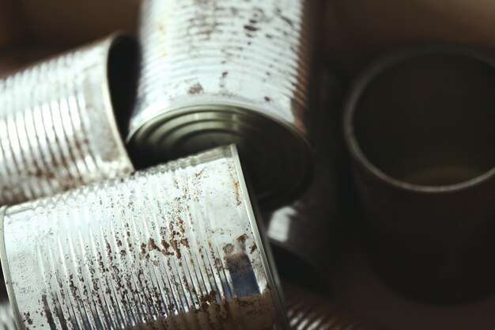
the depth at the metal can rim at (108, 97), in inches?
19.4 in

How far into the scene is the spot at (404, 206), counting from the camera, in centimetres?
50.9 cm

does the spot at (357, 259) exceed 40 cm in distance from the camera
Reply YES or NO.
YES

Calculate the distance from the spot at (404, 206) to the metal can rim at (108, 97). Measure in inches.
6.0 in

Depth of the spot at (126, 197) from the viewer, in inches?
18.1 in

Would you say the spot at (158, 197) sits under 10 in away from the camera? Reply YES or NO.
NO

